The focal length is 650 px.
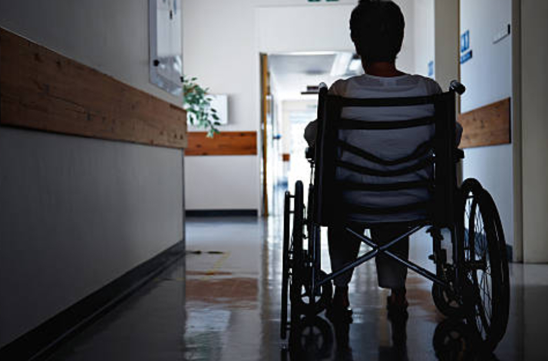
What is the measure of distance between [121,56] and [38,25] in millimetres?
1023

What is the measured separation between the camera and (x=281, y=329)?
7.16ft

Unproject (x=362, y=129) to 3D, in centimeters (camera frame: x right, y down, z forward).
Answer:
(28, -16, 207)

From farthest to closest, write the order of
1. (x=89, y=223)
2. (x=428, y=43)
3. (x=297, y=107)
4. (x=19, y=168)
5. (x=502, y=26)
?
(x=297, y=107), (x=428, y=43), (x=502, y=26), (x=89, y=223), (x=19, y=168)

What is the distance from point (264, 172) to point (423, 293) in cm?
512

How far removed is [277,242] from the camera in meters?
5.26

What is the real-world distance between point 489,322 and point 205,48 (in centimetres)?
618

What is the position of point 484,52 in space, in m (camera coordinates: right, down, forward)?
(1.49, -0.91, 4.70)

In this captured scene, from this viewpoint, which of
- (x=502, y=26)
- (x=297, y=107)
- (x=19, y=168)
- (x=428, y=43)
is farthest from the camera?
(x=297, y=107)

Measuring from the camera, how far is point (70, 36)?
8.02 feet

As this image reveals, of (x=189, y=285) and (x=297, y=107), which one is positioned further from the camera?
(x=297, y=107)

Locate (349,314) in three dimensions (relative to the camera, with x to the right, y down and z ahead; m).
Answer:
(0.29, 0.52, 2.54)

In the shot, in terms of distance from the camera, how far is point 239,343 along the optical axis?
7.41ft

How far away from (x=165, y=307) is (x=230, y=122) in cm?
529

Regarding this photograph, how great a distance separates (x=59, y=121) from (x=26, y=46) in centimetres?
36

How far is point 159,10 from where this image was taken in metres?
3.88

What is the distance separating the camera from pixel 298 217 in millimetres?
2165

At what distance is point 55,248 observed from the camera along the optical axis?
229 centimetres

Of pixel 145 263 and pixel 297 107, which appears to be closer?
pixel 145 263

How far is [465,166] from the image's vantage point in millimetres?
5328

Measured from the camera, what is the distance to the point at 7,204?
1.92 meters

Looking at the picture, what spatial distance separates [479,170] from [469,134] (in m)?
0.36

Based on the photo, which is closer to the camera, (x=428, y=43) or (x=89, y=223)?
(x=89, y=223)
